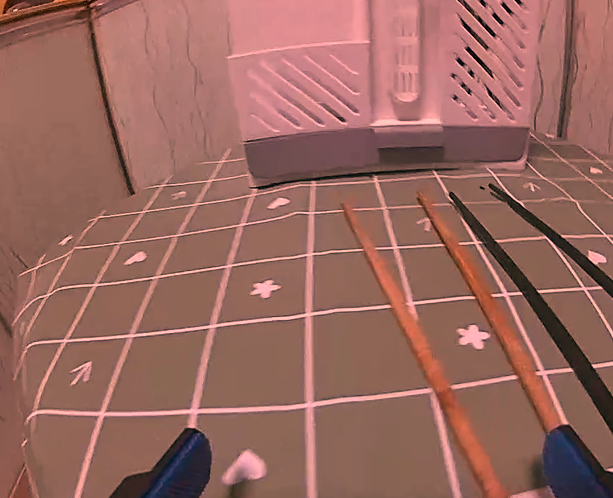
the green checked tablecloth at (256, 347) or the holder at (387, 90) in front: green checked tablecloth
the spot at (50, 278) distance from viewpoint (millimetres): 268
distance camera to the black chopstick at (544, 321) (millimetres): 162
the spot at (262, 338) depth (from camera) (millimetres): 183
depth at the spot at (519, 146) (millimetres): 303
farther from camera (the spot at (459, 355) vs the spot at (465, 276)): spot at (465, 276)
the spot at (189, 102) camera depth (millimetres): 753
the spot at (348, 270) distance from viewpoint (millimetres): 216
